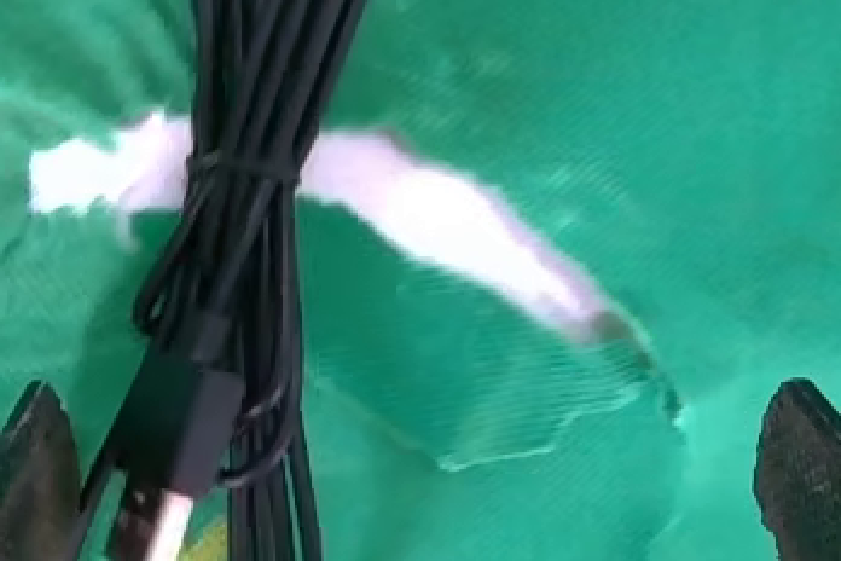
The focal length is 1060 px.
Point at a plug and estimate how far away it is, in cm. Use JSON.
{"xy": [177, 417], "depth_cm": 13.8}
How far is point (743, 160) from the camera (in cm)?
17.7
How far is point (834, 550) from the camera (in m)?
0.127
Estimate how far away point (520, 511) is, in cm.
16.4
